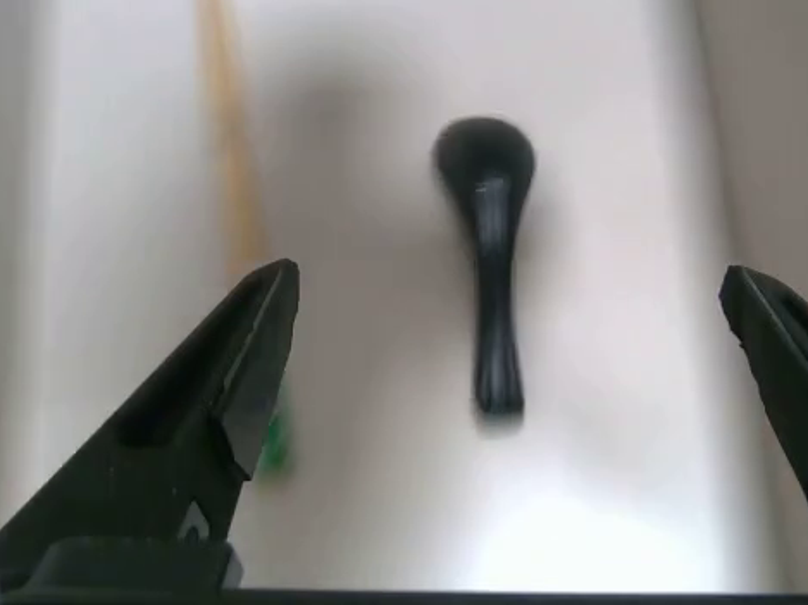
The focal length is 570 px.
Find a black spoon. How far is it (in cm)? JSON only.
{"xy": [497, 312], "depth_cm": 25.7}
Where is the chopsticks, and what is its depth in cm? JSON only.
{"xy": [231, 157], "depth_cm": 27.0}
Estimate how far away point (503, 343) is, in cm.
25.5
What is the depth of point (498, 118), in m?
0.27
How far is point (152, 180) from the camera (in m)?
0.27
